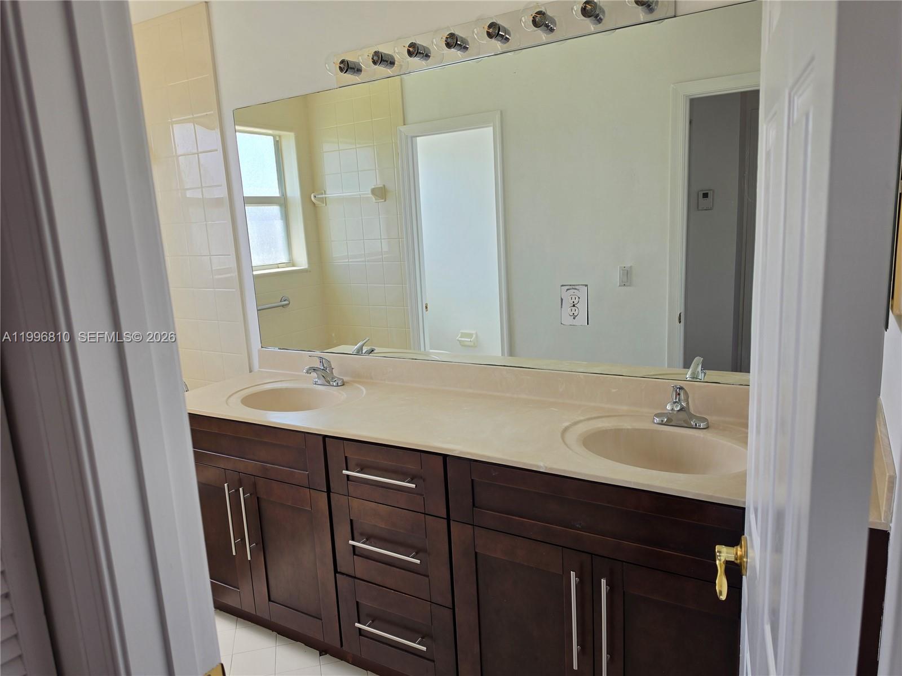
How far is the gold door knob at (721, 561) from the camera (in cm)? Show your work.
Edges: (724, 545), (724, 601)
Physical span ≈ 8.6 cm
Span in the image = 601 - 545 = 56 px
Focal length ≈ 600 px
Distance from the camera = focal length * physical span / span in the image = 600 * 8.6 / 56 = 92.1 cm
